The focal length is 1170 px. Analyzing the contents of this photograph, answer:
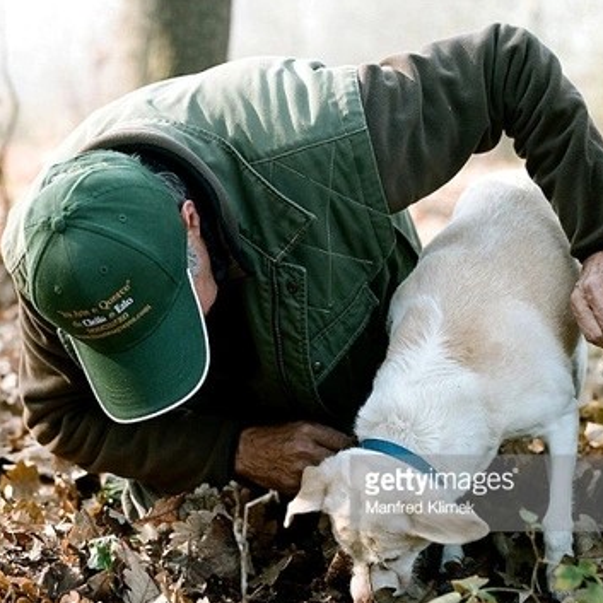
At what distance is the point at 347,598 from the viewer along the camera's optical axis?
379 centimetres

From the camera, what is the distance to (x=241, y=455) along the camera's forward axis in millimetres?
4096

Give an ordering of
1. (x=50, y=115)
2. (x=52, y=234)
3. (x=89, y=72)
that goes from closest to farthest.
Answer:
(x=52, y=234) < (x=89, y=72) < (x=50, y=115)

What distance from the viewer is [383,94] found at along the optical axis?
391 cm

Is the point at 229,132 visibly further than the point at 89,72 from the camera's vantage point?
No

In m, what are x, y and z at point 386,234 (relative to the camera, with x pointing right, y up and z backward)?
(0.29, 0.23, -4.06)

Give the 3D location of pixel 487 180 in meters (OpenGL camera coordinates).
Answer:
(0.75, 0.49, -4.81)

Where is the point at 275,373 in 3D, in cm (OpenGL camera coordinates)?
(-9, -25, -402)

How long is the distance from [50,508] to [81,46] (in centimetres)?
2435

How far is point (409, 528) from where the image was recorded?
357 centimetres

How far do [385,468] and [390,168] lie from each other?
994mm

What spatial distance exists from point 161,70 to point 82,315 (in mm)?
4666

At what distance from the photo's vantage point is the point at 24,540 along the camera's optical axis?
4001mm

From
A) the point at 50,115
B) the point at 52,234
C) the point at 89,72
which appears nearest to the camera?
the point at 52,234

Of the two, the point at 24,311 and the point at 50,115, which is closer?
the point at 24,311

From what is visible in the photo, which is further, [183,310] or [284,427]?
[284,427]

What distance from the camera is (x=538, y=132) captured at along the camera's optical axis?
4.00 metres

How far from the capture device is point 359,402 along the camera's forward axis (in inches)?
168

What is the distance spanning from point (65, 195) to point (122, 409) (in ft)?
2.23

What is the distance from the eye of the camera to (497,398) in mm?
4009

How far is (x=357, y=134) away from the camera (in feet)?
12.7

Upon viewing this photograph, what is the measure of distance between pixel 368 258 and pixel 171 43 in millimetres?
4005

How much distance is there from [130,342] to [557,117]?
5.43ft
